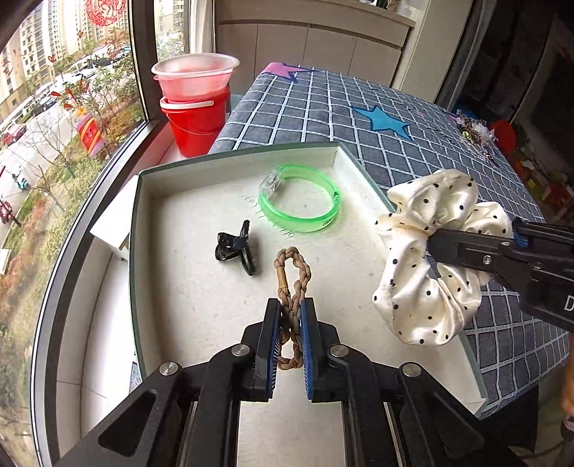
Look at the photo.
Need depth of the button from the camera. I don't see the button anywhere in the frame.
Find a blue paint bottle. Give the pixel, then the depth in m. I'd need a view that shows the blue paint bottle, and this one doesn't.
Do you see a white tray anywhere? Yes.
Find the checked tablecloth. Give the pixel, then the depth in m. (384, 111), 0.404 m
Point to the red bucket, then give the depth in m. (196, 123), 0.902 m
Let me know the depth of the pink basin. 0.705 m.
